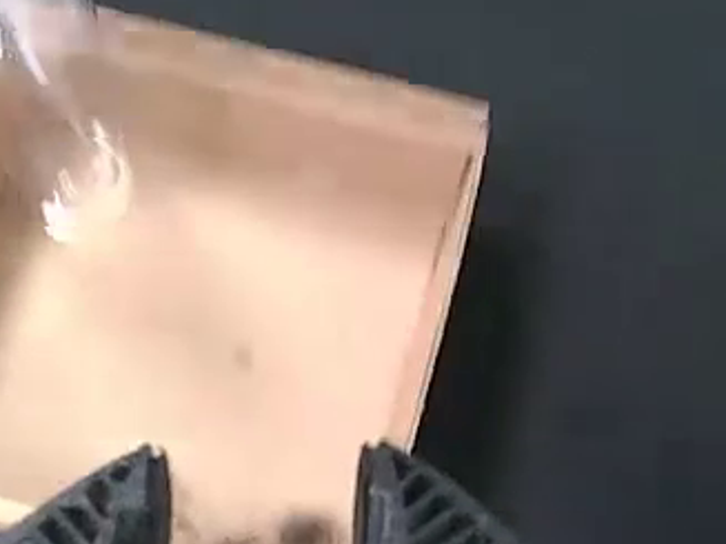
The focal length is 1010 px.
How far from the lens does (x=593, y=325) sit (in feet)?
1.075

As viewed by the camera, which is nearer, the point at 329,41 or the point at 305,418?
the point at 305,418

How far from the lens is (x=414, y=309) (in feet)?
1.064

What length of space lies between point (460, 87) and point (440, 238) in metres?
0.061

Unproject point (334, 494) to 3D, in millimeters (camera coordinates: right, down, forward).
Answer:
(-8, 66, 299)

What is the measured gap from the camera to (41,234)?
0.326 m

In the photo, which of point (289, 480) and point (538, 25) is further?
point (538, 25)

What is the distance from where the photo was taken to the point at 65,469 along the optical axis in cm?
29.5

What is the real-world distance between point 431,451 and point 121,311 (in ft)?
0.352

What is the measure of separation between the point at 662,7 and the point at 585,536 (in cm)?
19.3

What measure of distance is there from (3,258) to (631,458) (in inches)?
8.16

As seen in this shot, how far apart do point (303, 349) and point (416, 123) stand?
0.077 m

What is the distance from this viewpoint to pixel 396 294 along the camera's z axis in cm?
32.6

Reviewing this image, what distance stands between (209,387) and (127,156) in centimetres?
8.8

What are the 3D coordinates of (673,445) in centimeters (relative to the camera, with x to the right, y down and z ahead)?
(9.3, 5.2, 31.4)

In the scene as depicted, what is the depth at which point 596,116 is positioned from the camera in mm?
359

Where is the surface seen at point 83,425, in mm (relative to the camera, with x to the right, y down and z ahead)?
(-86, 47, 301)

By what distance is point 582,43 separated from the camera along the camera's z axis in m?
0.371

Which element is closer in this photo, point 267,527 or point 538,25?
point 267,527

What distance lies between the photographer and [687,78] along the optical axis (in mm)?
368

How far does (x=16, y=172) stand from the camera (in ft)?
1.097
